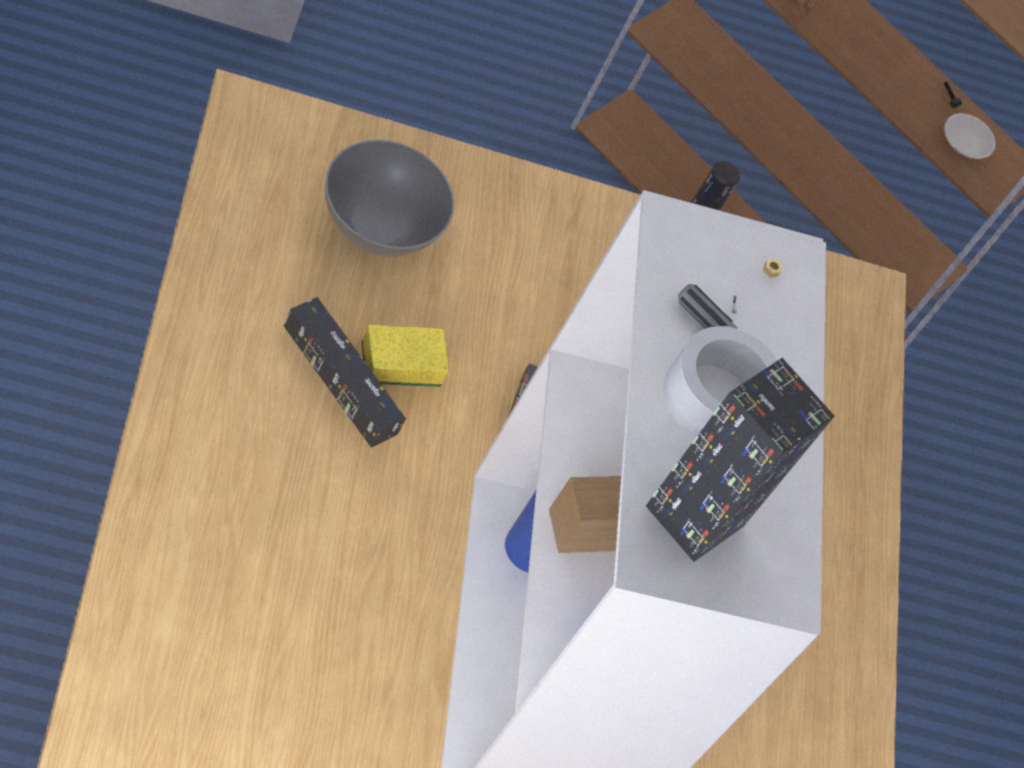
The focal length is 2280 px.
Prompt: For a 0.37 m opening, is the bowl narrow enough? Write 1 for yes and 0 for no.
Response: 1

Prompt: Can you tell me whether the bowl or the nut is closer to the camera?
Response: the nut

